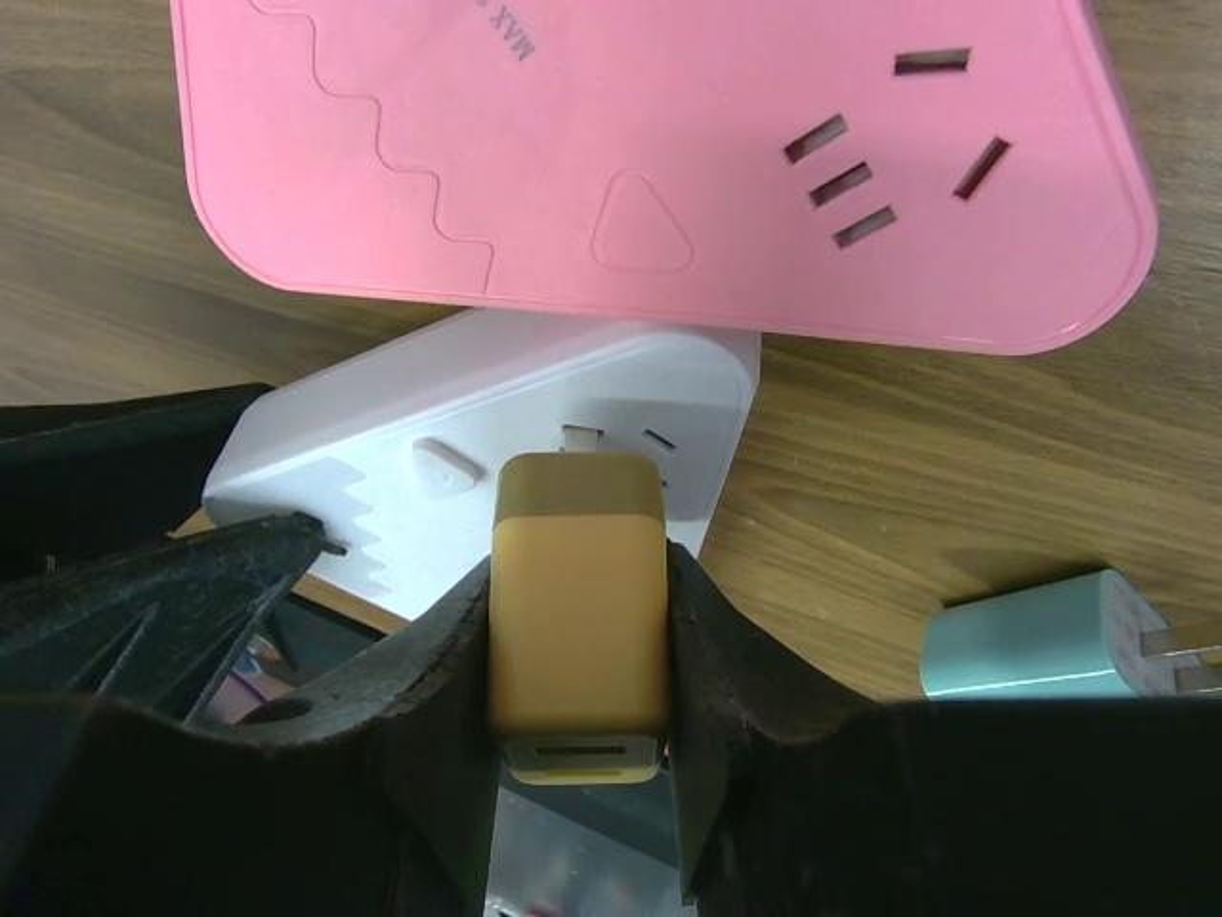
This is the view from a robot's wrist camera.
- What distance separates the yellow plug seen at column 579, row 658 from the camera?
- Approx. 10.5 cm.
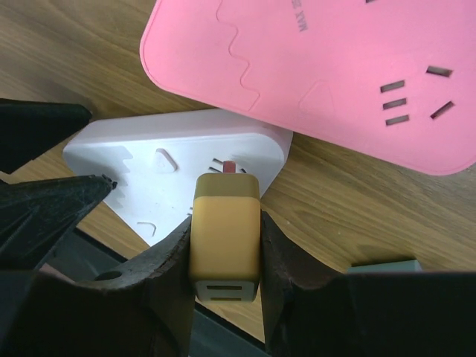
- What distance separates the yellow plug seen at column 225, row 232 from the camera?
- Approx. 10.9 cm.
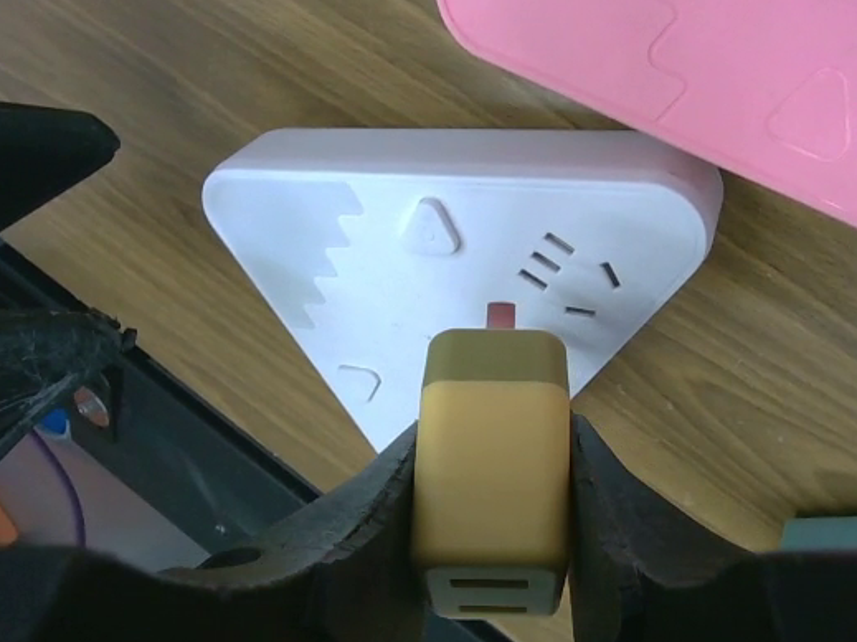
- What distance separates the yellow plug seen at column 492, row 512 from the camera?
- Approx. 10.4 cm.
